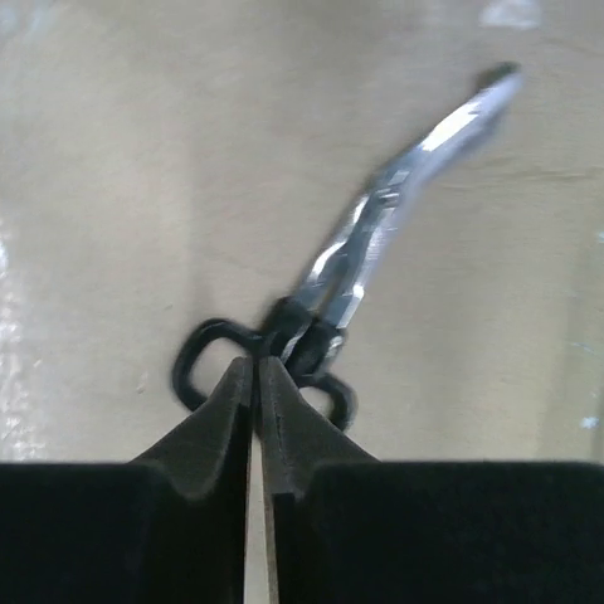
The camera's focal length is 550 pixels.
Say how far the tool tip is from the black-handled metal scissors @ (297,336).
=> The gap is 3.2 centimetres.
